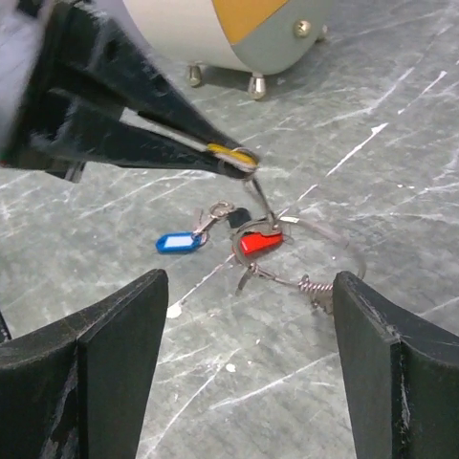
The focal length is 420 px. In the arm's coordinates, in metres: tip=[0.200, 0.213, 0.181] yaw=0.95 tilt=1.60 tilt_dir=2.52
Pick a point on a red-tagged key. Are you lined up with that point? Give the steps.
Red-tagged key: pixel (254, 243)
Where the gripper would land, going straight down: (324, 424)
Offset right in the picture ~ -0.050 m
Offset up in the picture ~ 0.160 m
Picture right, in the arm's axes = (cos(yaw), sin(yaw)) = (cos(0.95), sin(0.95)) = (0.582, 0.813)
Picture up, in the arm's axes = (-sin(yaw), cos(yaw)) = (-0.813, 0.582)
Move = offset right * picture right + offset up * picture up = -0.050 * (0.582, 0.813) + 0.160 * (-0.813, 0.582) = (-0.159, 0.052) m
New position = tip + move = (0.200, 0.213) + (-0.159, 0.052) = (0.041, 0.265) m
Length of the move = sqrt((-0.159)**2 + 0.052**2) = 0.167 m
Lined up (within 0.02 m)? 0.167 >= 0.02, so no
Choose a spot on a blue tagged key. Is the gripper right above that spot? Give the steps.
Blue tagged key: pixel (176, 243)
Where the gripper would land, going straight down: (324, 424)
Offset right in the picture ~ -0.131 m
Offset up in the picture ~ 0.176 m
Picture right, in the arm's axes = (cos(yaw), sin(yaw)) = (cos(0.95), sin(0.95)) = (0.582, 0.813)
Picture up, in the arm's axes = (-sin(yaw), cos(yaw)) = (-0.813, 0.582)
Move = offset right * picture right + offset up * picture up = -0.131 * (0.582, 0.813) + 0.176 * (-0.813, 0.582) = (-0.219, -0.004) m
New position = tip + move = (0.200, 0.213) + (-0.219, -0.004) = (-0.019, 0.209) m
Length of the move = sqrt((-0.219)**2 + (-0.004)**2) = 0.219 m
Lined up (within 0.02 m)? 0.219 >= 0.02, so no
